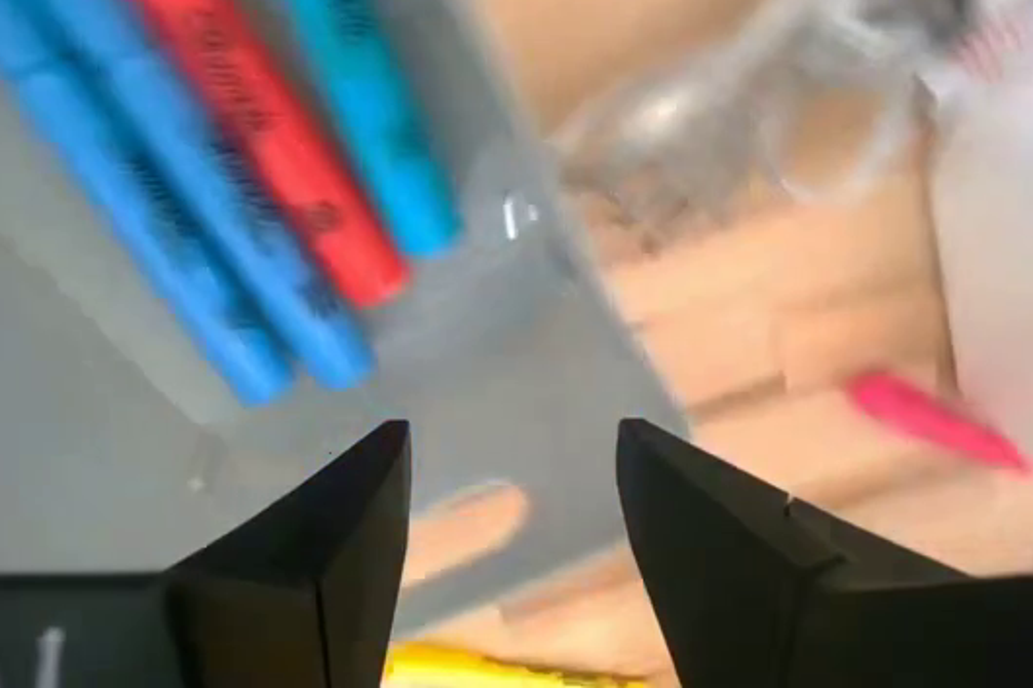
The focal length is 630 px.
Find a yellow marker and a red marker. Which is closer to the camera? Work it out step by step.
Yellow marker: pixel (423, 657), depth ≈ 26.5 cm
Red marker: pixel (225, 61), depth ≈ 13.7 cm
Comparison: 13.7 < 26.5
Answer: red marker
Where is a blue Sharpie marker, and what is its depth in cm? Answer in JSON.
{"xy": [236, 213], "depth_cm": 15.0}
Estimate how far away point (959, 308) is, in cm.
19.7
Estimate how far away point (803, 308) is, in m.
0.20
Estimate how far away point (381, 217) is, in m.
0.16
